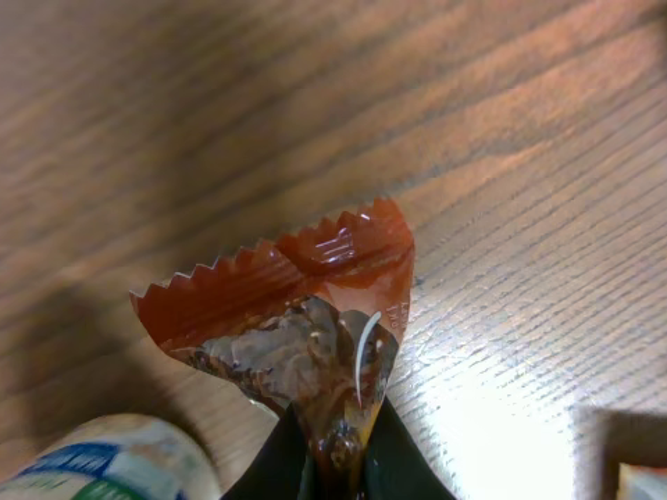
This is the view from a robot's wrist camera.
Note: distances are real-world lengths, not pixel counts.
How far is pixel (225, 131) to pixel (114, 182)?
4.3 cm.

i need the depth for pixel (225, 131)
15.4 cm.

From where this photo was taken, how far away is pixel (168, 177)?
15.7 cm.

